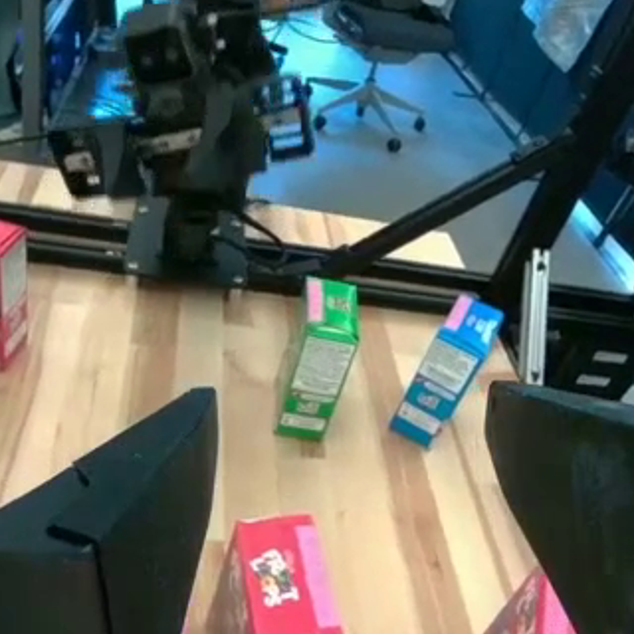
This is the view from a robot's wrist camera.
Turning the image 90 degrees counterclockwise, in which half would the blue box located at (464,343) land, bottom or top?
Top.

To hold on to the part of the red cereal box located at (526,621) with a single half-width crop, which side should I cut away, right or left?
Left.

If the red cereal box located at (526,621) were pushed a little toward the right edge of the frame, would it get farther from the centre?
Yes.

